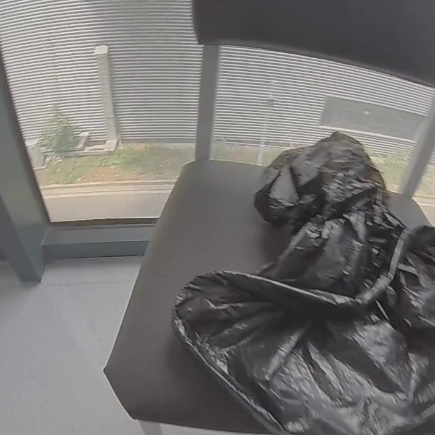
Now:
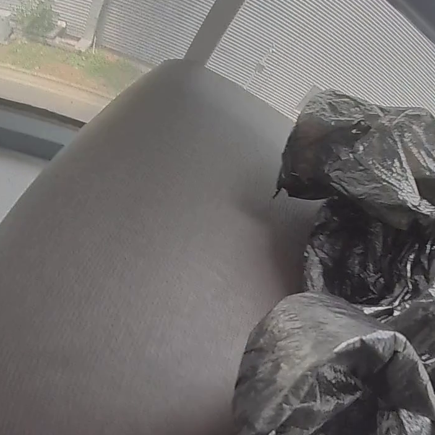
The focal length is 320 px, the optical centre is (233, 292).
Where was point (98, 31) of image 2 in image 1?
[118, 128]
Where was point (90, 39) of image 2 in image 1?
[115, 138]
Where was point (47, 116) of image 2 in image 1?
[107, 214]
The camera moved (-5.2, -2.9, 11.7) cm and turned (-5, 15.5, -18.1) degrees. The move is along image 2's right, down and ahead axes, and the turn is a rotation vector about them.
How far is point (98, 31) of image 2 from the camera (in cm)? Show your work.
Same point in image 1: (118, 128)
Lens distortion: too large to triangulate
Estimated depth ≈ 55.8 cm
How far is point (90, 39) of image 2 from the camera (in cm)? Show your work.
Same point in image 1: (115, 138)
Lens distortion: too large to triangulate
Estimated depth ≈ 56.7 cm
